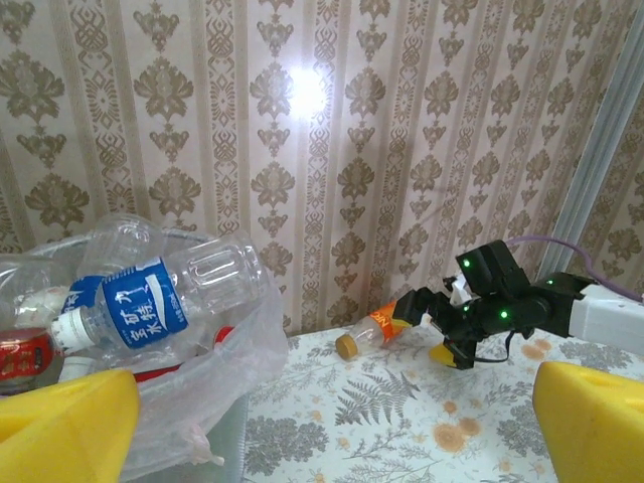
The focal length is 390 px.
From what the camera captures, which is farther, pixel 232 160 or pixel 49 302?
pixel 232 160

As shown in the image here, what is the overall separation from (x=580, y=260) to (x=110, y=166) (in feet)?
3.210

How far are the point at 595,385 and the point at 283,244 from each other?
1.942ft

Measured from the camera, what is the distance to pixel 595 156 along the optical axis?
830 millimetres

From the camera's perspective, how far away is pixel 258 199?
1.970ft

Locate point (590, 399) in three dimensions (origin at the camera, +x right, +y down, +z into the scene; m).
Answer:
(0.051, 0.030, 0.074)

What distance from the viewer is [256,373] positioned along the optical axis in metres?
0.309

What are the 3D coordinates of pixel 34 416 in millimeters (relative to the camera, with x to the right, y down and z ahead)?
(-53, 31, 70)

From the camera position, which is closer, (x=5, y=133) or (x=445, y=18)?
(x=5, y=133)

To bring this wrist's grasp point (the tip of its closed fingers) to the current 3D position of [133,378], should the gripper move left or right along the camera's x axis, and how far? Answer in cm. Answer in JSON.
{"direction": "left", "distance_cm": 4.7}

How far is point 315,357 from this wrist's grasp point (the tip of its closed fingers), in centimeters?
61.7

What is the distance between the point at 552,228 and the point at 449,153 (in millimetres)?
410

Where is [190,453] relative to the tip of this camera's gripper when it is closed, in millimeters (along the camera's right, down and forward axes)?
(-108, 131, 211)

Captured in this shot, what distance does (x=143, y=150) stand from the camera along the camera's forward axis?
506 mm

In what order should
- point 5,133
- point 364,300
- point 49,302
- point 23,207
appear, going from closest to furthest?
point 49,302 → point 5,133 → point 23,207 → point 364,300

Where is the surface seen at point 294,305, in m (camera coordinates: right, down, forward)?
(-0.057, 0.116, 0.723)

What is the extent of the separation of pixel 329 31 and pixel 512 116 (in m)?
0.394

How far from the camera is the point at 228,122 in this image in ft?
1.745

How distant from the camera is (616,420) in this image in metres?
0.068

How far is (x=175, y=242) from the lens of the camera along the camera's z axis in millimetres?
470

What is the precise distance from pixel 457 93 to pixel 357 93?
7.37 inches

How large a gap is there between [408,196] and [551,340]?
411 millimetres

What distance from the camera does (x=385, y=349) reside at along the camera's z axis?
2.353 ft

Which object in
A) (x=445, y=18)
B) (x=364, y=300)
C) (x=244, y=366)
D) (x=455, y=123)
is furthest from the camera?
(x=364, y=300)

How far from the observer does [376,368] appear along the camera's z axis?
2.206ft

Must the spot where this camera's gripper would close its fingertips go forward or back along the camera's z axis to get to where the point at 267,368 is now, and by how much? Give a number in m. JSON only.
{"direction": "forward", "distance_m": 0.226}

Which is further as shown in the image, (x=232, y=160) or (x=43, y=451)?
(x=232, y=160)
